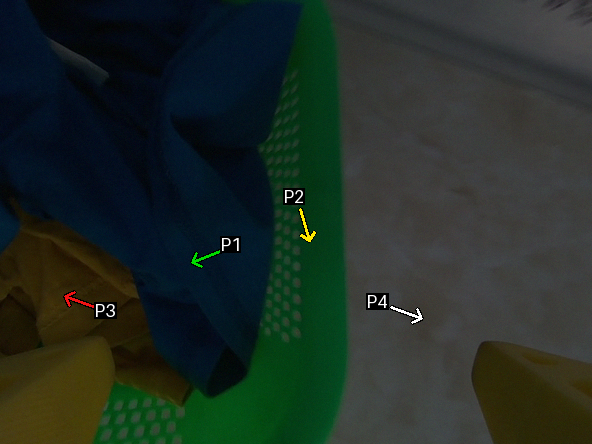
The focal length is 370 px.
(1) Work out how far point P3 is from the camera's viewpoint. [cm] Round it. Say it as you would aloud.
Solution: Eighteen centimetres
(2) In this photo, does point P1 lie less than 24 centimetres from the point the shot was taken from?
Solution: Yep
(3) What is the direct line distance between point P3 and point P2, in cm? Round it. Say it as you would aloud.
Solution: Thirteen centimetres
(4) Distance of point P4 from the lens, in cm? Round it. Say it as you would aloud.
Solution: Twenty-six centimetres
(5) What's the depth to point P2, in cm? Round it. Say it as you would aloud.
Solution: Sixteen centimetres
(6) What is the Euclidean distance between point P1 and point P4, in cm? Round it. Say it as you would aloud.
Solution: Eighteen centimetres
